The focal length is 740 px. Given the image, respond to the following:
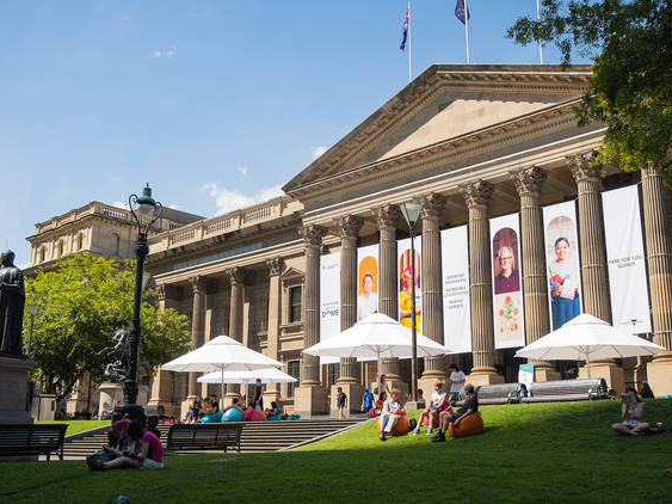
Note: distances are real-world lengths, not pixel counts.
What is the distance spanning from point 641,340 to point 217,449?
11784mm

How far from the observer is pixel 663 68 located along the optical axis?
15.6 metres

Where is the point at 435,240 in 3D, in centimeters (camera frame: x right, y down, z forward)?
(445, -51, 3298)

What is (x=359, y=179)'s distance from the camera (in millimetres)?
36808

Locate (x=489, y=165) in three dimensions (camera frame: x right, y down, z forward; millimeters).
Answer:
(6604, -3711, 31505)

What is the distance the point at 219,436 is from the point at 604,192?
18.0 metres

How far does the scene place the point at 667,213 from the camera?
29.9 m

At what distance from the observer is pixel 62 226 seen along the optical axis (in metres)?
56.1

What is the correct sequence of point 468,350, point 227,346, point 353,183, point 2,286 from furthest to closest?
1. point 353,183
2. point 468,350
3. point 227,346
4. point 2,286

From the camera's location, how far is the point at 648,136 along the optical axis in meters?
15.9

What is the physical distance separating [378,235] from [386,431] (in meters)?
23.3

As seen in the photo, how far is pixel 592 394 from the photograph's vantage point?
64.6 ft

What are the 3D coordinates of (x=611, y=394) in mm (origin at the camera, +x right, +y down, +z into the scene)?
(8297, 4292, 22091)

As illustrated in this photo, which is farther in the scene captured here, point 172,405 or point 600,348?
point 172,405

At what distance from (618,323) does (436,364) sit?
8.18 metres

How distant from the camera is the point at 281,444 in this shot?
21.0 meters

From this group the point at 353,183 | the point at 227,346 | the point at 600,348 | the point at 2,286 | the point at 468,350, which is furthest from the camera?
the point at 353,183

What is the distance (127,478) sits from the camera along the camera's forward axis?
9902 millimetres

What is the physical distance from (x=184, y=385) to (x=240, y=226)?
11662 mm

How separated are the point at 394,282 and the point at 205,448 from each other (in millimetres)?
18221

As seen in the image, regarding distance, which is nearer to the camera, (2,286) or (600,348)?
(2,286)

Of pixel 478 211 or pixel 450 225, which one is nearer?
pixel 478 211

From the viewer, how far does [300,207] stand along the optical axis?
43603 mm
